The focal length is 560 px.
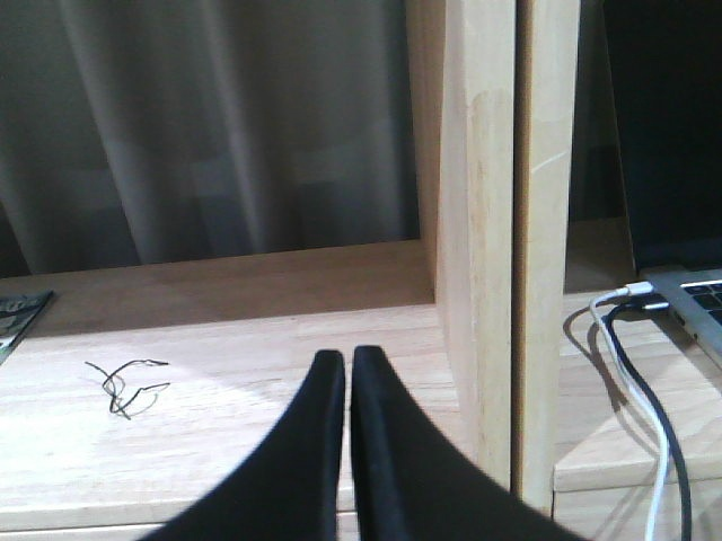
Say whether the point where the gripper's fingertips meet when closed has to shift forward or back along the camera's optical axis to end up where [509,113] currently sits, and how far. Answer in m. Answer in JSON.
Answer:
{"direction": "forward", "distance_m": 0.096}

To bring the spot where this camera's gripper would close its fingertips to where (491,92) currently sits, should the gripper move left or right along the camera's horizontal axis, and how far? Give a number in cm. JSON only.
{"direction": "right", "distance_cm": 5.4}

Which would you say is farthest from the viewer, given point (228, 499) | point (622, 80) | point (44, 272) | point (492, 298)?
point (44, 272)

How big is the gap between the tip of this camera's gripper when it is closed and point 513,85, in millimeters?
148

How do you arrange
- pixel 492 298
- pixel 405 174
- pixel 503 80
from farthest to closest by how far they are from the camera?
pixel 405 174, pixel 492 298, pixel 503 80

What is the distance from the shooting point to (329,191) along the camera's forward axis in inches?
24.90

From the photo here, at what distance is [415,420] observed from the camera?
0.086 m

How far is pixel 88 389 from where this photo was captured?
0.404m

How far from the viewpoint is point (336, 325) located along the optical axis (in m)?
0.444

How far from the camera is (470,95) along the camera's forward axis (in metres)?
0.214

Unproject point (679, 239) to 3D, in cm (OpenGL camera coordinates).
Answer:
(25.9, 0.5, -44.1)

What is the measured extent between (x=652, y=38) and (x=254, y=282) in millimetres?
389

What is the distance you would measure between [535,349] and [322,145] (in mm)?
398

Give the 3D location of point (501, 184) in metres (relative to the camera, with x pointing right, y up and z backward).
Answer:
(0.063, 0.025, -0.229)

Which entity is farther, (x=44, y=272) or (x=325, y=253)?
(x=44, y=272)

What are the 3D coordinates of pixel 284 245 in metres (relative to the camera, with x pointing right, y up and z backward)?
(-0.074, 0.001, -0.647)

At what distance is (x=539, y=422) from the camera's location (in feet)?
0.932

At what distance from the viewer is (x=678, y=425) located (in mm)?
316

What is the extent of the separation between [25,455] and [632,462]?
1.168 feet

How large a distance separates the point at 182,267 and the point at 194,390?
8.17 inches

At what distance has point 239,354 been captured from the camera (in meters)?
0.422

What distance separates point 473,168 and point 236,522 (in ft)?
0.619

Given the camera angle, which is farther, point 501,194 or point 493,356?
point 493,356

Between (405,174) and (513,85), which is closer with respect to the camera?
(513,85)

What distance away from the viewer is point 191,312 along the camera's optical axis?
19.13 inches

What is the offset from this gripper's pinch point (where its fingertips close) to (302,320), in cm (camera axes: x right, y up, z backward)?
(-3.7, -3.1, -33.4)

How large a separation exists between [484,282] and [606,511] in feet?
0.553
